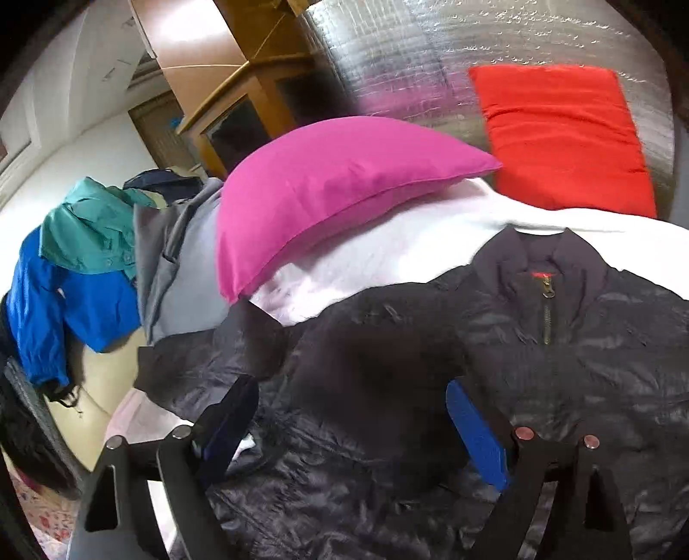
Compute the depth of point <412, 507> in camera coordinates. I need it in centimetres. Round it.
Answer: Around 16 cm
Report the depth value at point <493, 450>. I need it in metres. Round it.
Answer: Around 0.06 m
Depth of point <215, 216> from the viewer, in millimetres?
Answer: Around 454 mm
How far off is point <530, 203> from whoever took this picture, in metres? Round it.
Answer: Around 0.38 m
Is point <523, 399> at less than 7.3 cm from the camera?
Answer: No
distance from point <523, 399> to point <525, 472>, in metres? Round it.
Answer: Around 0.17 m
